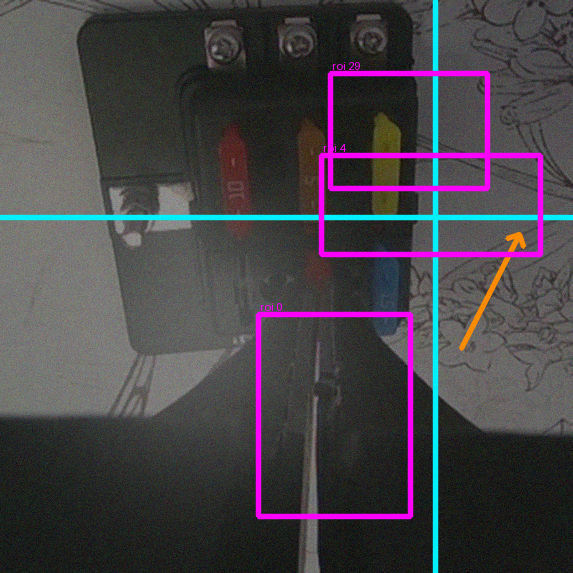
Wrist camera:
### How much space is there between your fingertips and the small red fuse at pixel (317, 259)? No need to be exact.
1 centimetre

